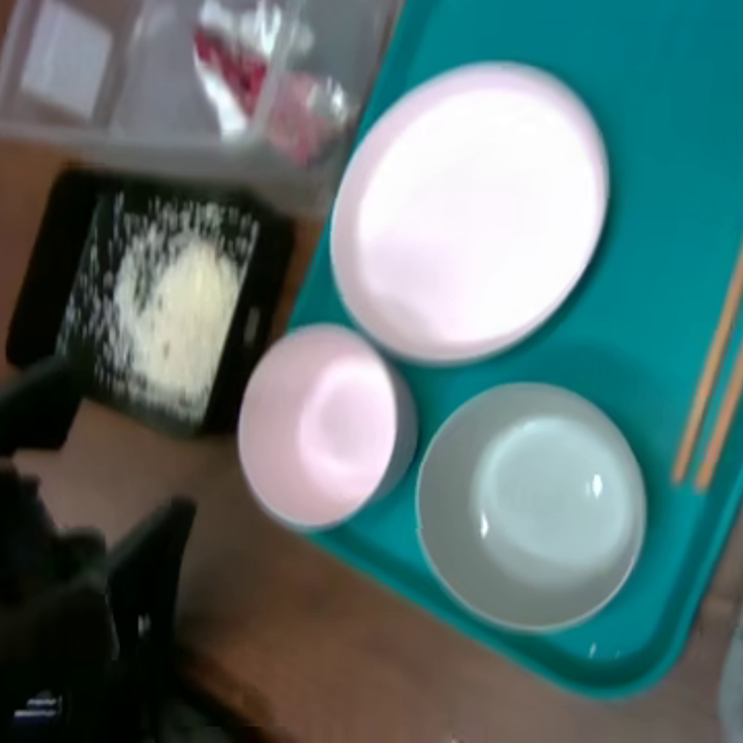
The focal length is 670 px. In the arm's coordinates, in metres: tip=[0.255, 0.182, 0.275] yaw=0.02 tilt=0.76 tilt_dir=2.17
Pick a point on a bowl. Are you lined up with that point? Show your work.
Bowl: at (529, 481)
Spot straight below the gripper: (685, 530)
Gap right in the picture ≈ -0.082 m
Gap up in the picture ≈ 0.025 m
Picture right, in the arm's axes = (cos(yaw), sin(yaw)) = (cos(0.02), sin(0.02)) = (1.000, 0.020)
Picture up, in the arm's axes = (-sin(yaw), cos(yaw)) = (-0.020, 1.000)
Move = gap right · picture right + gap up · picture up = -0.082 · (1.000, 0.020) + 0.025 · (-0.020, 1.000) = (-0.083, 0.023) m
New position = tip + move = (0.255, 0.182) + (-0.083, 0.023) = (0.172, 0.205) m
Distance to move = √((-0.083)² + 0.023²) = 0.086 m
Lined up (within 0.02 m)? 0.086 ≥ 0.02, so no
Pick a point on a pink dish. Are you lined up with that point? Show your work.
Pink dish: at (473, 192)
Spot straight below the gripper: (685, 530)
Gap right in the picture ≈ -0.112 m
Gap up in the picture ≈ 0.203 m
Picture right, in the arm's axes = (cos(yaw), sin(yaw)) = (cos(0.02), sin(0.02)) = (1.000, 0.020)
Picture up, in the arm's axes = (-sin(yaw), cos(yaw)) = (-0.020, 1.000)
Move = gap right · picture right + gap up · picture up = -0.112 · (1.000, 0.020) + 0.203 · (-0.020, 1.000) = (-0.116, 0.201) m
New position = tip + move = (0.255, 0.182) + (-0.116, 0.201) = (0.139, 0.383) m
Distance to move = √((-0.116)² + 0.201²) = 0.232 m
Lined up (within 0.02 m)? 0.232 ≥ 0.02, so no
